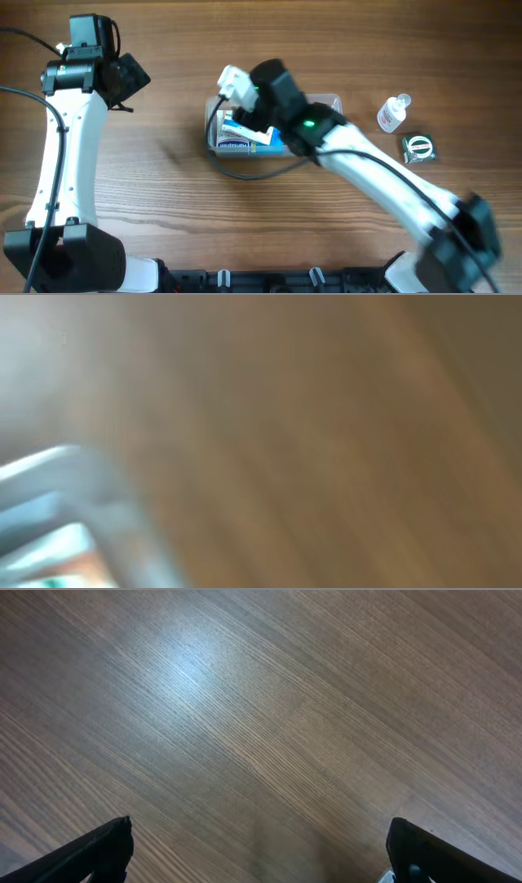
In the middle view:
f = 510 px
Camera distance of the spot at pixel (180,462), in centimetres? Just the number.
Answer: 33.2
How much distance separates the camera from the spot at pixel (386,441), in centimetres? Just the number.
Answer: 42.0
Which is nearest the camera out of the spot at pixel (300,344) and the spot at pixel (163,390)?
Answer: spot at pixel (163,390)
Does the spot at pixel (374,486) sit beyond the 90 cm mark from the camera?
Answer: No.
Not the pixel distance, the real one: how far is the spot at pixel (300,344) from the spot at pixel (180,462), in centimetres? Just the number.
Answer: 15.5
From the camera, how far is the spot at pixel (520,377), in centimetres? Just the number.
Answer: 41.5
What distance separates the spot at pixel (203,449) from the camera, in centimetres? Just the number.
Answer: 34.4
